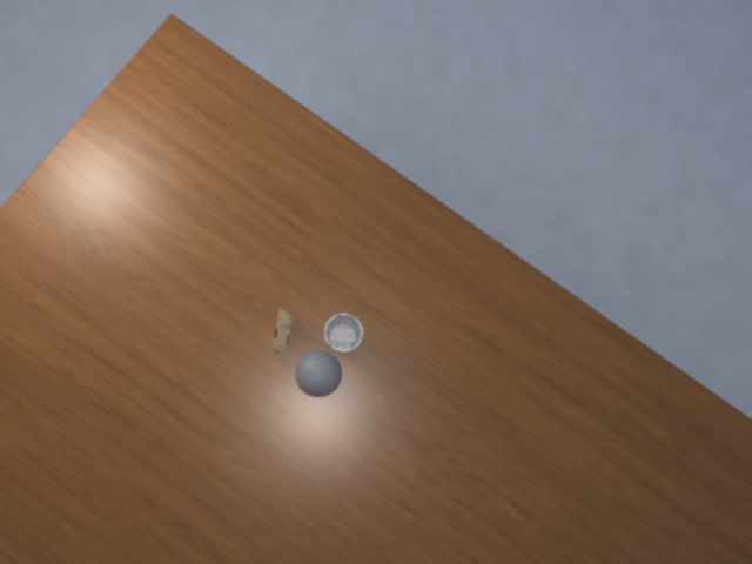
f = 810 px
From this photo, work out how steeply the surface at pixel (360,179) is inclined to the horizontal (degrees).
0 degrees
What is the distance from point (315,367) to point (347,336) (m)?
0.093 m
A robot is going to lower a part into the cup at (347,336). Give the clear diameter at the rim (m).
0.051 m
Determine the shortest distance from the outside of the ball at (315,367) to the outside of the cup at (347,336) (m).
0.007 m
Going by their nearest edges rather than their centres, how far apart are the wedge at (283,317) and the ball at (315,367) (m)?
0.031 m
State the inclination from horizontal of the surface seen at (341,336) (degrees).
0 degrees
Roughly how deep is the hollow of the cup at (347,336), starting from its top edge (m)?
0.052 m
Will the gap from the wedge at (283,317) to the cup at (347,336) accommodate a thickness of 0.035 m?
yep
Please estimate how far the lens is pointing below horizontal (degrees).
77 degrees
